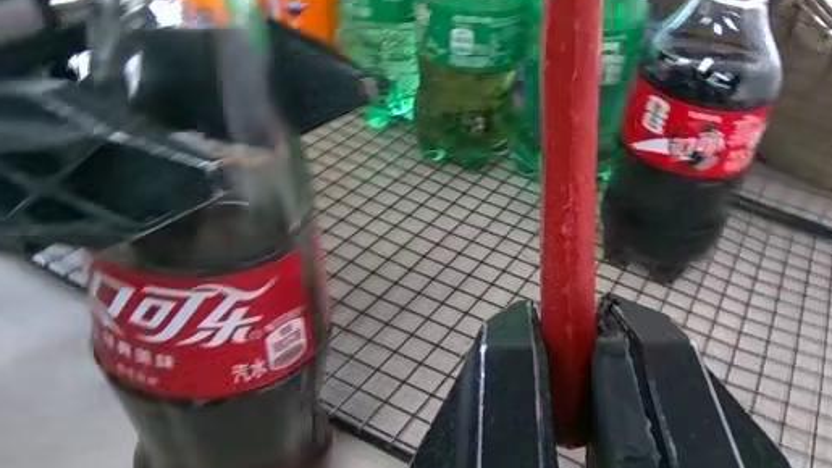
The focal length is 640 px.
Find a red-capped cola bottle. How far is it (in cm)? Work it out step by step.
Position in the image: (706, 91)
Endpoints: (639, 78), (765, 125)
Size in pixels = sqrt((765 - 639)^2 + (125 - 78)^2) = 134 px
Physical size ≈ 5.5 cm
Distance = focal length * physical size / size in pixels = 640 * 5.5 / 134 = 26.3 cm
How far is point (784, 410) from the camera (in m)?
0.26
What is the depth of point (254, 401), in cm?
15.8
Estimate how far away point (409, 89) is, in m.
0.38
